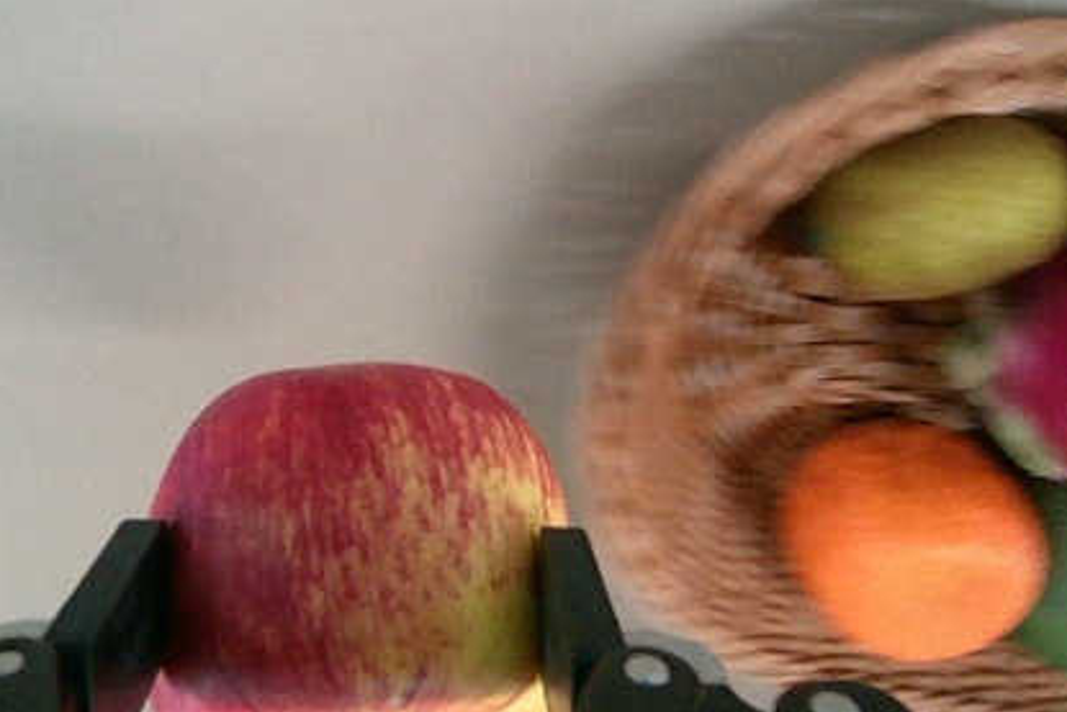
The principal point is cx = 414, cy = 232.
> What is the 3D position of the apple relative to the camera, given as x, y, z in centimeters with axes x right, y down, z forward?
(-0.8, 4.0, 14.2)
